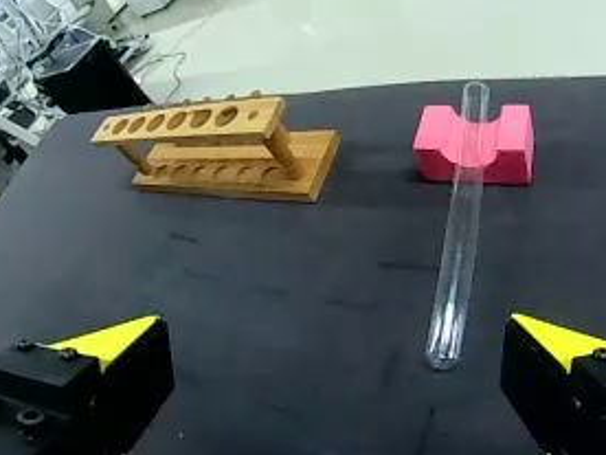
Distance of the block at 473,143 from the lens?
Around 30.4 centimeters.
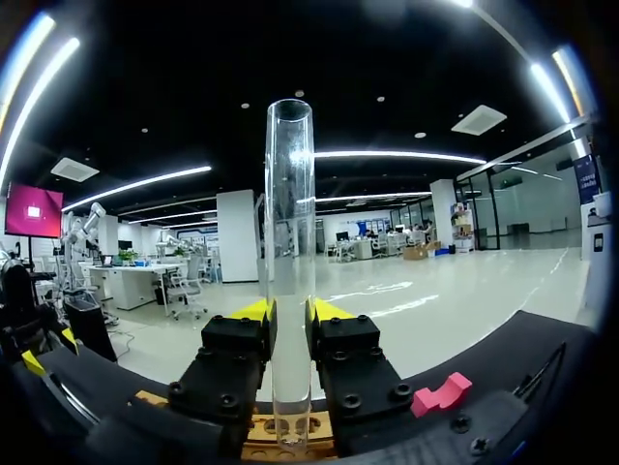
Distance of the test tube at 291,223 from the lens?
Around 8.9 centimeters.
